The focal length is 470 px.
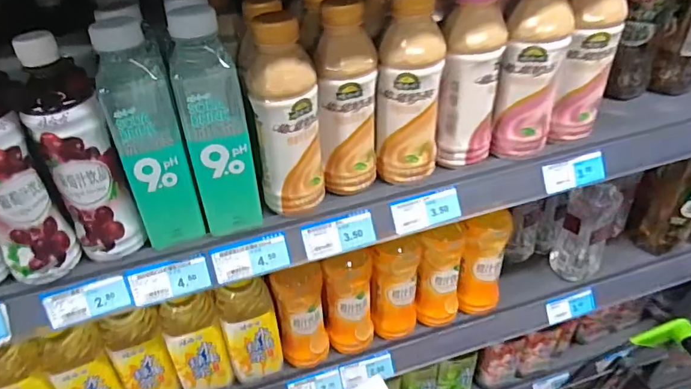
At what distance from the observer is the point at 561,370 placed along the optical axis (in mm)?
961

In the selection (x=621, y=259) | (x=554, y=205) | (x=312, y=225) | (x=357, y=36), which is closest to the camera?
(x=357, y=36)

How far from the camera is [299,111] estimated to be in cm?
43.6

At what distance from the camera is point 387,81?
0.478 meters

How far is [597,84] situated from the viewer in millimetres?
567

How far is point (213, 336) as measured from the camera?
1.845 feet

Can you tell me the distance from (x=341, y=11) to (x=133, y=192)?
0.258 meters

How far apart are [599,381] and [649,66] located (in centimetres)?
56.2

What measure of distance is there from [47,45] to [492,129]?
0.457 meters

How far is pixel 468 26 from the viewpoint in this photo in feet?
1.573

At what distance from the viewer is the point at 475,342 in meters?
0.771

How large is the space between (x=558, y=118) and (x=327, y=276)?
328mm

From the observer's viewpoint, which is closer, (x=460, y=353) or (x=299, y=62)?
(x=299, y=62)

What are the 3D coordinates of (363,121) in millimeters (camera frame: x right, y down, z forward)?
(17, -73, 483)

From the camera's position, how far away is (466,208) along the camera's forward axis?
1.810ft

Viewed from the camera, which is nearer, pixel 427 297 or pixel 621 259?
pixel 427 297

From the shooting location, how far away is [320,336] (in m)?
0.655

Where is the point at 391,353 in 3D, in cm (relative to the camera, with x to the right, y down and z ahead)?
(6.6, 23.4, 70.3)

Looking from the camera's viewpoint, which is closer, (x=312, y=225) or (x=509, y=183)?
(x=312, y=225)

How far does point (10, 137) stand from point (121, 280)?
0.170 m

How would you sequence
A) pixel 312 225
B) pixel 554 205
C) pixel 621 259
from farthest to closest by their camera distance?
pixel 621 259 > pixel 554 205 > pixel 312 225

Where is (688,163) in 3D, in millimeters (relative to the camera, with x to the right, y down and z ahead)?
(507, -45, 774)

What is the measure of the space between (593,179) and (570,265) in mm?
238
